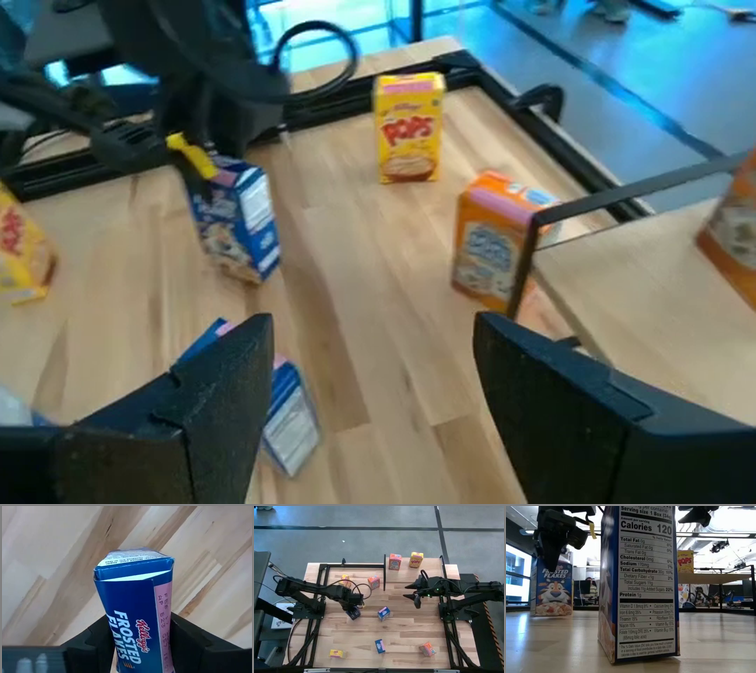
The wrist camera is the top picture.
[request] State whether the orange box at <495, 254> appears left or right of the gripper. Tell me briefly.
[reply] For the orange box at <495, 254>, it's right.
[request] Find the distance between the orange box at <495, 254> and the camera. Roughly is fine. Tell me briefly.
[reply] Somewhere near 0.38 metres.
